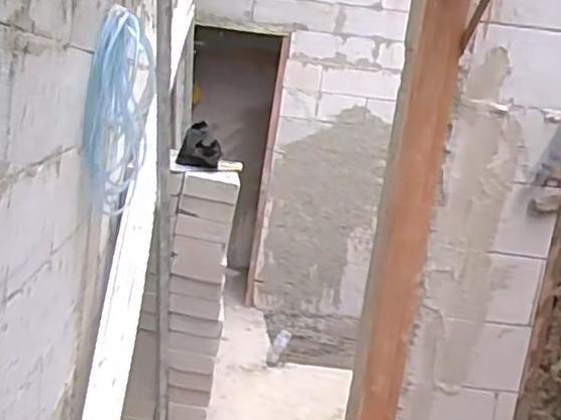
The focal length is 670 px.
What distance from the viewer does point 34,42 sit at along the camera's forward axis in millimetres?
947

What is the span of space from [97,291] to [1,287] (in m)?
0.970

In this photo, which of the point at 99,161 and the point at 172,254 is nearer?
the point at 99,161

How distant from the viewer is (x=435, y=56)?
172.8 cm

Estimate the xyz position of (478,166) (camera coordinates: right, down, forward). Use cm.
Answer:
(53.5, -11.8, 187.2)

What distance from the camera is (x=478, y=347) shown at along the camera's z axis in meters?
1.976

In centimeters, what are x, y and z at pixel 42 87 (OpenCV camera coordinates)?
(-38.2, -19.9, 104.3)

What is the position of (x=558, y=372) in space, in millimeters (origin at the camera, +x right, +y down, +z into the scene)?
(376, 221, 945)

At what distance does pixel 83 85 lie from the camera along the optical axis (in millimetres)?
1364

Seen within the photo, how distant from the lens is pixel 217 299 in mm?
2489

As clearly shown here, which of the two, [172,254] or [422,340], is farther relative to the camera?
[172,254]

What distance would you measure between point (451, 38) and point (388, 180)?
40.5 centimetres

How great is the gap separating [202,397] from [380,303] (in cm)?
102.7

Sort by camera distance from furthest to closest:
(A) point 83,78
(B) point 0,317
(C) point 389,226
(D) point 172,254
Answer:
(D) point 172,254, (C) point 389,226, (A) point 83,78, (B) point 0,317

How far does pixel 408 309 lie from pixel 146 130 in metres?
0.923

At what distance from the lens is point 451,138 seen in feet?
6.069

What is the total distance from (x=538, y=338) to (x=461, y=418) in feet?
3.682

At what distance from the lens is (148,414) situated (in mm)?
2463

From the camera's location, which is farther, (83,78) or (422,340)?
(422,340)

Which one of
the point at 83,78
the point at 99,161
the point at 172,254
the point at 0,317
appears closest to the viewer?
the point at 0,317

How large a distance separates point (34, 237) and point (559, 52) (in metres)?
1.423

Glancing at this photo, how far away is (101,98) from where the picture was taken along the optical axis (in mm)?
1494

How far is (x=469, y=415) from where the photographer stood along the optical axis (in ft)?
6.673
